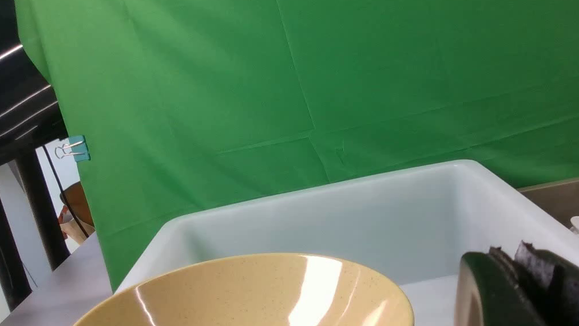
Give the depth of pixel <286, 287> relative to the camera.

about 43.2 centimeters

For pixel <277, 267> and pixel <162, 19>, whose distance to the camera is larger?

pixel <162, 19>

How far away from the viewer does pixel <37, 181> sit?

about 123.5 centimeters

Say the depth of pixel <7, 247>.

about 103.7 centimeters

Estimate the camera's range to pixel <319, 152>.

about 67.3 centimeters

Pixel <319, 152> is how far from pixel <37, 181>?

about 84.3 centimeters

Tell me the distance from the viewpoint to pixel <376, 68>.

about 64.9 centimeters

